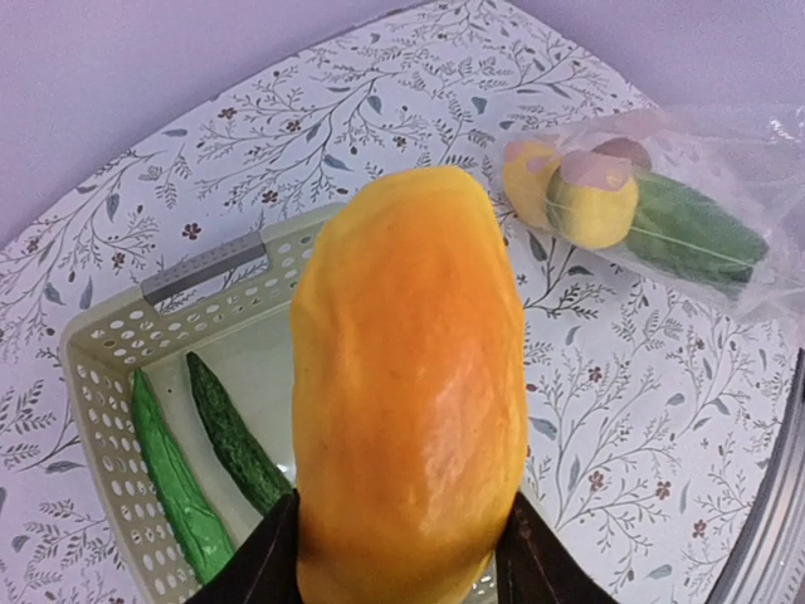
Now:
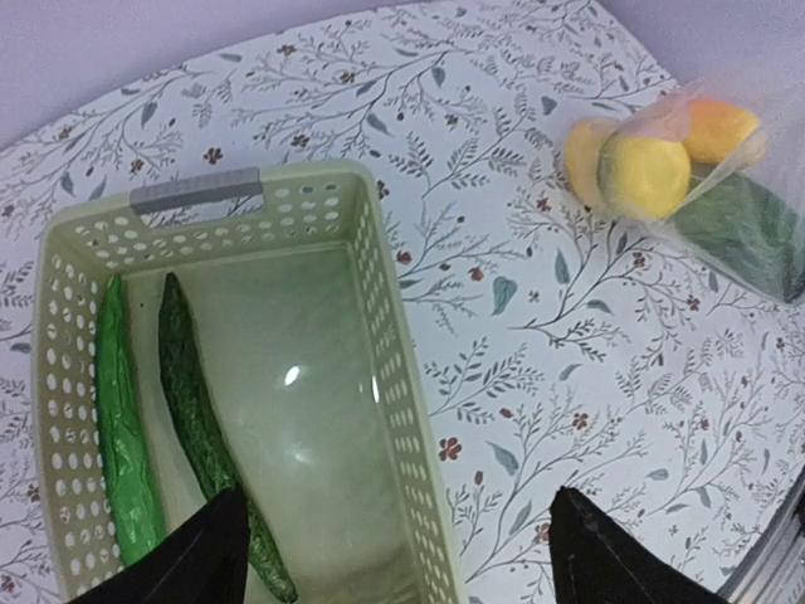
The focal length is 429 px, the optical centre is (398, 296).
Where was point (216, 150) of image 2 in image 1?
[193, 225]
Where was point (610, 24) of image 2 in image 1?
[510, 12]
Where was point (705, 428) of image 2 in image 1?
[701, 347]
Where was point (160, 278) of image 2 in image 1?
[180, 361]
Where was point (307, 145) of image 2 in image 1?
[277, 199]
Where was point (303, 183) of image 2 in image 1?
[302, 234]
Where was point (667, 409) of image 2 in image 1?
[664, 341]
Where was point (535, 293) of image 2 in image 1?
[521, 276]
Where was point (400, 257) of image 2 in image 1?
hidden
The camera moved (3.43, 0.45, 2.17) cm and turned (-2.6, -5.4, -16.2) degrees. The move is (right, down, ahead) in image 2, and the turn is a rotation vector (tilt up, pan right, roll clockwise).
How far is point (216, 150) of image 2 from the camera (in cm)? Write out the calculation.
Match in image 1: (193, 225)
Lens distortion: too large to triangulate
Estimated depth: about 32.3 cm
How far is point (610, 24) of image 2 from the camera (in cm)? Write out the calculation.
Match in image 1: (510, 12)
Lens distortion: too large to triangulate
Estimated depth: about 49.4 cm
